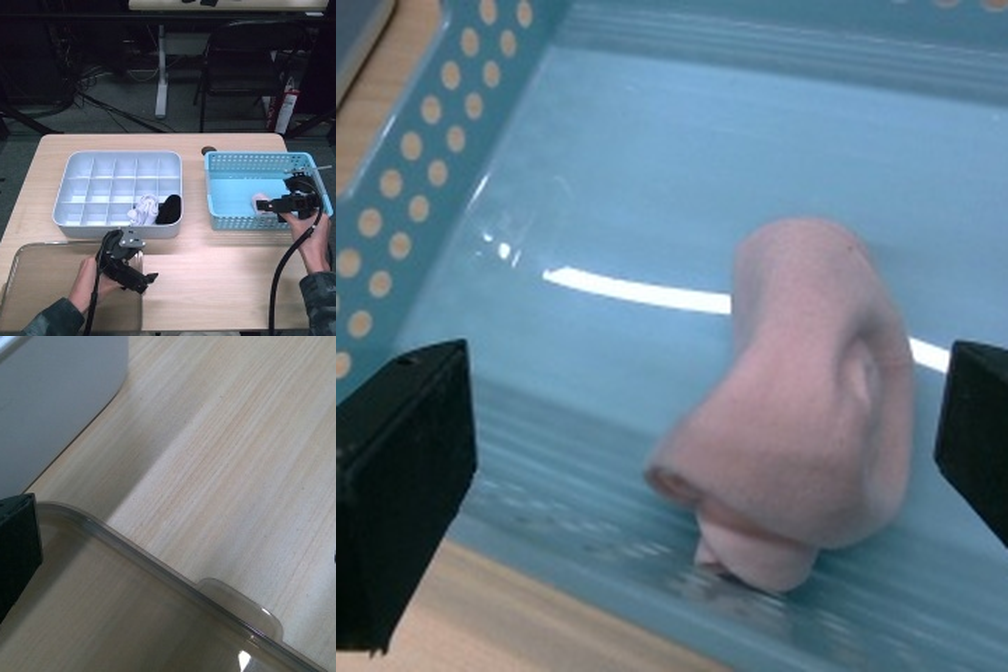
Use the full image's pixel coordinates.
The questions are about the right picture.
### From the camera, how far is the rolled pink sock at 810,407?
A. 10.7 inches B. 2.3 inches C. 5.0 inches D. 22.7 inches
C

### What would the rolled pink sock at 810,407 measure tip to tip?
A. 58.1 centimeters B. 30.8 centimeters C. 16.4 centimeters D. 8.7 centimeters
D

